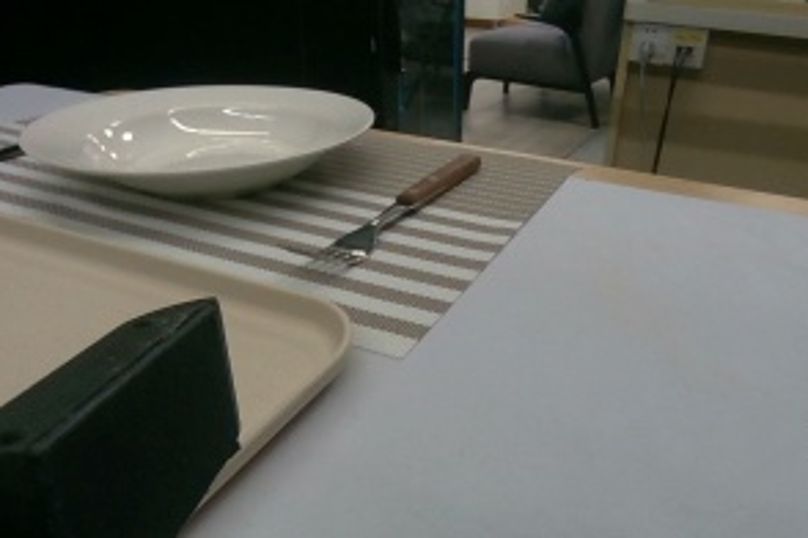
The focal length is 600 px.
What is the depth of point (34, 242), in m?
0.300
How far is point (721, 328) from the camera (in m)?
0.270
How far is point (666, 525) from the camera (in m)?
0.176
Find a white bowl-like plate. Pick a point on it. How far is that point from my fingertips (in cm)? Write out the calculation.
Where the fingertips would meet: pixel (532, 363), depth ≈ 11.2 cm
White bowl-like plate: pixel (196, 133), depth ≈ 44.9 cm
Forward = object depth - fingertip depth = 44.9 - 11.2 = 33.7 cm
Right of the fingertips ≈ -22.7 cm
Down from the fingertips ≈ -15.5 cm
Distance = √(forward² + right² + down²) = √(33.7² + (-22.7)² + (-15.5)²) = 43.5 cm
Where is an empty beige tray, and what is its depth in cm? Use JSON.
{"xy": [28, 317], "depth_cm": 25.0}
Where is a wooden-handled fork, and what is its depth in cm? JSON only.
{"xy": [399, 209], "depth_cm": 36.5}
